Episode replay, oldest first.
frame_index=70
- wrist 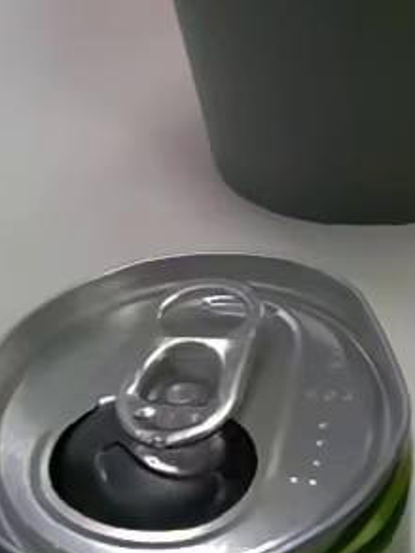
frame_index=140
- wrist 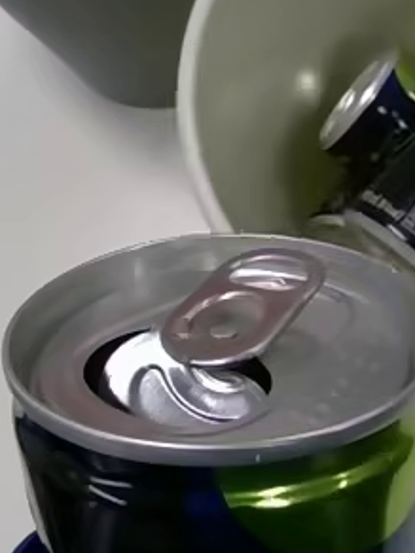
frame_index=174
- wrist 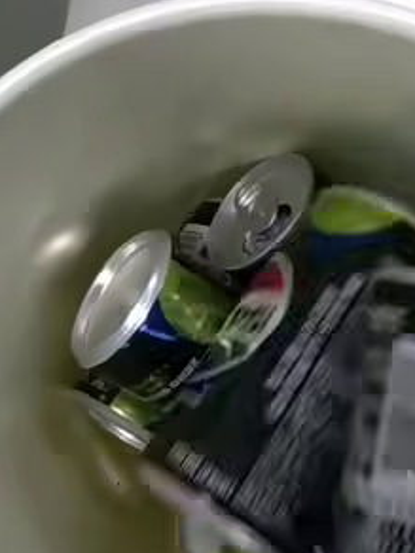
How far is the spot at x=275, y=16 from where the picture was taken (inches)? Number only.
6.7
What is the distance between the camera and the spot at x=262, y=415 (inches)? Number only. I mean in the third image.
8.1
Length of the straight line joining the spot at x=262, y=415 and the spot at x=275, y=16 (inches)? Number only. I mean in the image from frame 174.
4.1
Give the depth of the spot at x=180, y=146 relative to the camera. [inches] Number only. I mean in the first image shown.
15.1
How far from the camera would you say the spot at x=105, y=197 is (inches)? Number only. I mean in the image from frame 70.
13.8
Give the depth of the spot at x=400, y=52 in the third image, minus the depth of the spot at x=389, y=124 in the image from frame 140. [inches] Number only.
-4.8
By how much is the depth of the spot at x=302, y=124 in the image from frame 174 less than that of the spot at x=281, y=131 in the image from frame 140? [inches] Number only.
3.1
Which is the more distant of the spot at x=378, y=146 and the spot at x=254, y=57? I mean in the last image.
spot at x=378, y=146
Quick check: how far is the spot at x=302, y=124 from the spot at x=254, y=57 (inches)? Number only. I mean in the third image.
2.1
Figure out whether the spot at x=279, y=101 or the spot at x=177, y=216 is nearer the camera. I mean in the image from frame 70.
spot at x=279, y=101
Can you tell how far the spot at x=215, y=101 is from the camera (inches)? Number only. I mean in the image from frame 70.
12.2
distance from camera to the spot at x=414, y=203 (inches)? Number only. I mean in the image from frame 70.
11.4
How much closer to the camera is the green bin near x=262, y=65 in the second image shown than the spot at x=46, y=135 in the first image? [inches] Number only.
4.8
